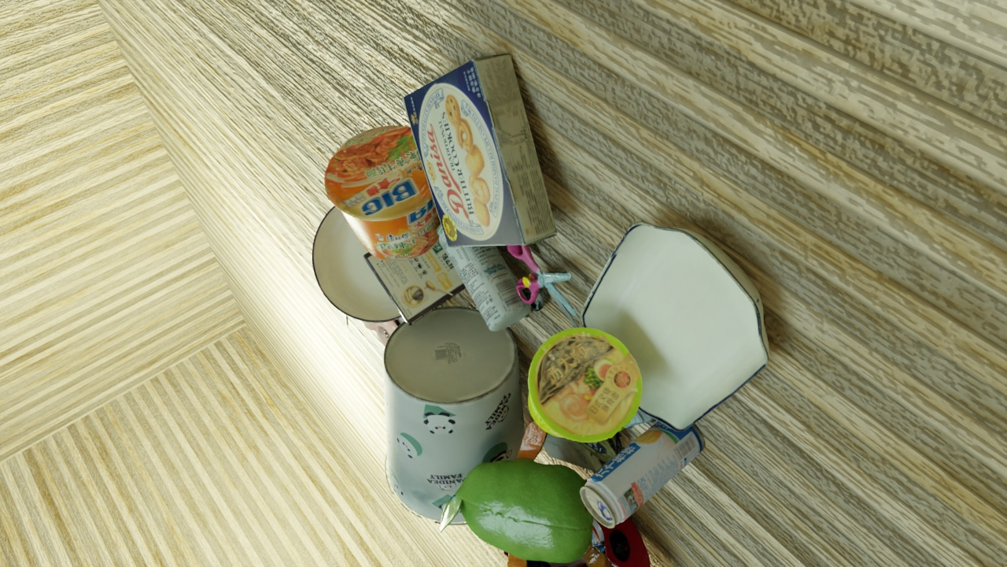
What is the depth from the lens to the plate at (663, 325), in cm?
66.8
